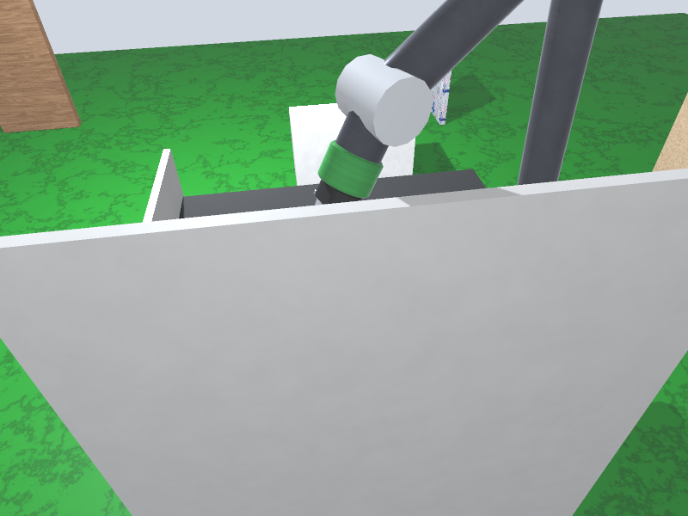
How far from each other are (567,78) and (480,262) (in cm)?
31.8

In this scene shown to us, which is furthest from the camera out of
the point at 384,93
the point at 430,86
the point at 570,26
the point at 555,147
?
the point at 555,147

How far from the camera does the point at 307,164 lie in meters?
2.725

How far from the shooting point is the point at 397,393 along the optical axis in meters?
0.754

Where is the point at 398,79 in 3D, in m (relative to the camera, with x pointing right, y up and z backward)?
(0.061, 0.198, -0.539)

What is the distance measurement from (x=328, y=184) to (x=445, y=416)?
459 millimetres

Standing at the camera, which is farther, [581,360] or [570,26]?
[581,360]

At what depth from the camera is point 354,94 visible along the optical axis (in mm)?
576

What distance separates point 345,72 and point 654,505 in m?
1.663

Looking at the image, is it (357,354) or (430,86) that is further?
(357,354)

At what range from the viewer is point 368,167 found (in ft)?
1.955

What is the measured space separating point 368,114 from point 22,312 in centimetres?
44.8

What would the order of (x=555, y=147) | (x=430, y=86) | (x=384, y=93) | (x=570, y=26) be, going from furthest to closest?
(x=555, y=147) → (x=570, y=26) → (x=430, y=86) → (x=384, y=93)

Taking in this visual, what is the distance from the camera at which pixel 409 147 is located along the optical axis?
274.9 centimetres

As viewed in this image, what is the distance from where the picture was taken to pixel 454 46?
564mm

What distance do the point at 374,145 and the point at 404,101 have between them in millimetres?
63

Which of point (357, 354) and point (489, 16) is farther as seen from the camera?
point (357, 354)

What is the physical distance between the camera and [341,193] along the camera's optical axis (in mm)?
611

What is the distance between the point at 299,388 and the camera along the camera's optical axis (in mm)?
708

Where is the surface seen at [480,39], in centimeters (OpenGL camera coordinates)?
(16.3, 26.1, -58.1)

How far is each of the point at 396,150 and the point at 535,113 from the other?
6.676ft

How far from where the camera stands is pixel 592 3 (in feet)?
2.053

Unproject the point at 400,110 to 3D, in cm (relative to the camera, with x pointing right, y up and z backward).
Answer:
(6.5, 17.1, -56.3)
